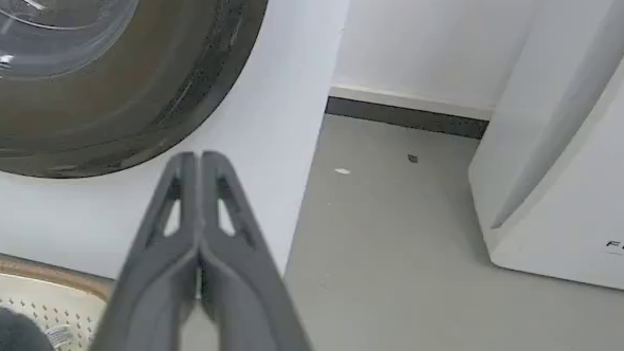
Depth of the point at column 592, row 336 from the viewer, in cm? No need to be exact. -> 78 centimeters.
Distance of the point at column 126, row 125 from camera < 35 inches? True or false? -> True.
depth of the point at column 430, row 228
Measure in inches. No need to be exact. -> 35 inches.
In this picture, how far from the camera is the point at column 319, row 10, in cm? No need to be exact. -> 40 centimeters.
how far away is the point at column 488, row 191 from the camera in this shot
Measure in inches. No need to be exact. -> 34 inches.
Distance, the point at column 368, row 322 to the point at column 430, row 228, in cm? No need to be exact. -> 22 centimeters.
